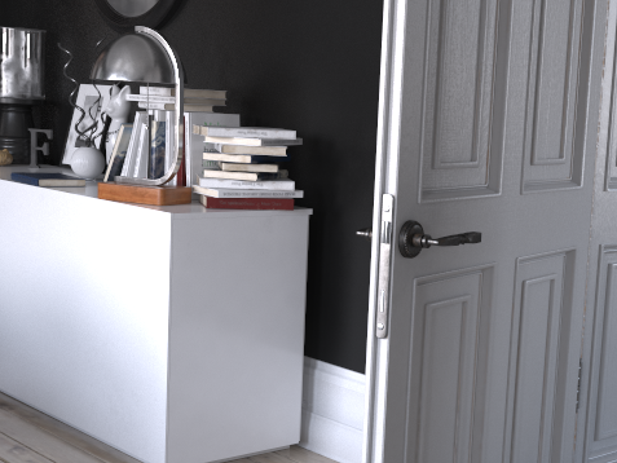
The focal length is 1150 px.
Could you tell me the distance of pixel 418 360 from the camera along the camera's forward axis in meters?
2.50

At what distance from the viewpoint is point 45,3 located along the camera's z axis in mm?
5680

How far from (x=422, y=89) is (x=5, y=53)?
11.5 feet

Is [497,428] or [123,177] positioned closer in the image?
[497,428]

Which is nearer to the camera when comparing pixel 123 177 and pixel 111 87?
pixel 123 177

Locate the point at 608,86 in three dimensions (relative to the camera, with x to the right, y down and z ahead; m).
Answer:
(0.85, -0.41, 3.21)

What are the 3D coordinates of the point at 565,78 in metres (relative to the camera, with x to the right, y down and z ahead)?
(0.68, -0.40, 2.98)

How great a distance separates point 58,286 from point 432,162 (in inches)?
86.0

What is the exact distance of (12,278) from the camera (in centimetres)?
457

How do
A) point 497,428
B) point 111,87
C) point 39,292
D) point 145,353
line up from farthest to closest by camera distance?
point 111,87
point 39,292
point 145,353
point 497,428

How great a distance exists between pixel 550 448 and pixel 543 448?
7 cm

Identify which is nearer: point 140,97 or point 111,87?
point 140,97

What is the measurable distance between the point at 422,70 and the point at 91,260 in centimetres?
203

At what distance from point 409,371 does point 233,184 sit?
1615 millimetres

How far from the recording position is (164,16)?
4.80m

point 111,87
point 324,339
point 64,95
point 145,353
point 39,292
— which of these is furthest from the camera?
point 64,95

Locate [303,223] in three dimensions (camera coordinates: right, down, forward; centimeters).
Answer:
(-2, -3, 400)

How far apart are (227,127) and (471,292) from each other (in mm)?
1523

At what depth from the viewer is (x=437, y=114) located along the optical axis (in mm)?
2452

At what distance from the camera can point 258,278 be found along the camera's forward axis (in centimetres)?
390

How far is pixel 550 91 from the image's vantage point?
291cm

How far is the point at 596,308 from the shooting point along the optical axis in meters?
3.29

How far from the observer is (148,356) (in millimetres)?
3808
